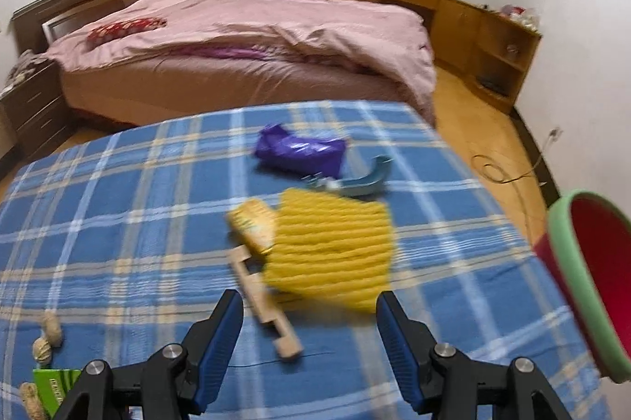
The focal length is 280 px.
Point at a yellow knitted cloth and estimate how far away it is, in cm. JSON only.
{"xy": [333, 247], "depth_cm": 16.4}
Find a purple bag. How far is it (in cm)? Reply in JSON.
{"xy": [305, 156], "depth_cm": 22.5}
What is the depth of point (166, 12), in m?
1.279
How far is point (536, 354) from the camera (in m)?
0.137
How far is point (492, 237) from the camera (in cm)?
20.5
